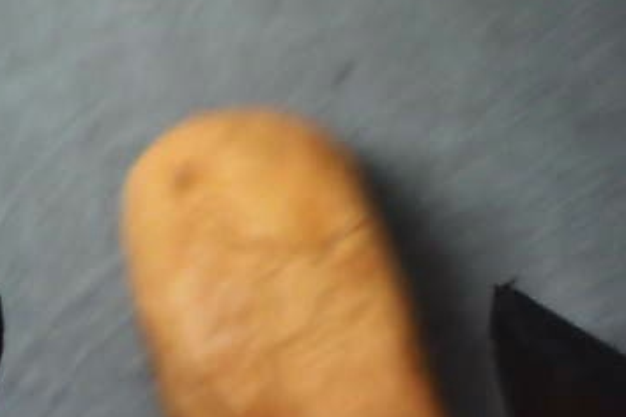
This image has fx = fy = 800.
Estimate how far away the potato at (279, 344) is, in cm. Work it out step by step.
True span ≈ 4.9 cm
Edge pixels: (157, 381), (406, 307)
Span in pixels = √((406 − 157)² + (381 − 307)²) = 260 px
Distance = focal length × true span ÷ span in pixels = 800 × 4.9 ÷ 260 = 15.1 cm
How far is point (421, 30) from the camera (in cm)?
20.2
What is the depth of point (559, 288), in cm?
17.8
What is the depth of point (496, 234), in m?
0.184
